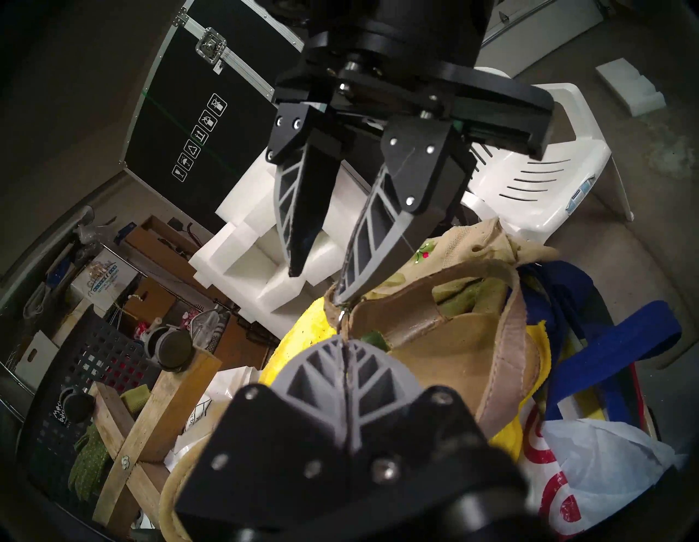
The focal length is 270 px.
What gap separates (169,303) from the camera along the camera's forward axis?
75.81 inches

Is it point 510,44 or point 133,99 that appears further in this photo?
point 133,99

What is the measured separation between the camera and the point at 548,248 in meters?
0.207

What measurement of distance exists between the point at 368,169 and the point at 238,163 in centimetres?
56.5

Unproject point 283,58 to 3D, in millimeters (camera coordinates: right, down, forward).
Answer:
(-220, -714, 812)

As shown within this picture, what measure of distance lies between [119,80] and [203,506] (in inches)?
153.07

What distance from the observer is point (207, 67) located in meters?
0.847

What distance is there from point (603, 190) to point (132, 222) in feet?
11.529

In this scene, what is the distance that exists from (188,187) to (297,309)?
32.00 inches

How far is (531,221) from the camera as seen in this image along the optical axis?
0.763 meters

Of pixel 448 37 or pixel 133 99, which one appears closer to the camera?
pixel 448 37

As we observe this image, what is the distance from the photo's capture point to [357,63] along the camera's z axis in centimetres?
8.5

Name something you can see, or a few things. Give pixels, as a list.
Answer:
- shoe (446,340)

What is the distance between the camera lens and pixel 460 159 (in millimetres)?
94

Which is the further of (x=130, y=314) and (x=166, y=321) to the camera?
(x=166, y=321)

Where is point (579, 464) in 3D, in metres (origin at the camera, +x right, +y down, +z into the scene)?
(0.111, 0.094, 0.095)

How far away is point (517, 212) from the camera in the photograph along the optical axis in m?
0.836

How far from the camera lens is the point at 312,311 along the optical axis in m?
0.356
